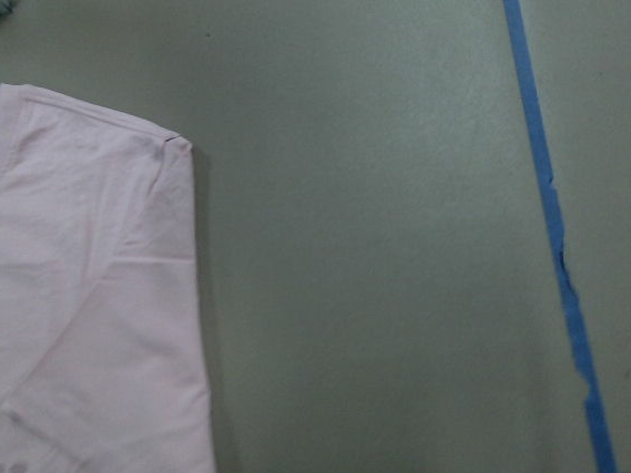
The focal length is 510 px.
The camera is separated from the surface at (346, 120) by 35 cm.
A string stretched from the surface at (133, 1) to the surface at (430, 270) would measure 31 cm.
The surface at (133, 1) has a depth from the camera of 40 cm.
